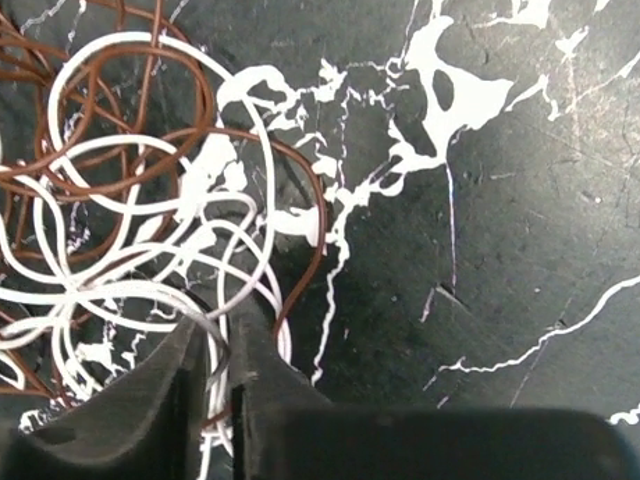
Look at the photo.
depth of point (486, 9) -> 0.147m
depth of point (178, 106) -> 0.169m
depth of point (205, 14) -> 0.162m
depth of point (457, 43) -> 0.150m
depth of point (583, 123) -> 0.147m
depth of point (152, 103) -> 0.171m
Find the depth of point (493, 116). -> 0.151m
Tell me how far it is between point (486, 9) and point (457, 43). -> 0.010m
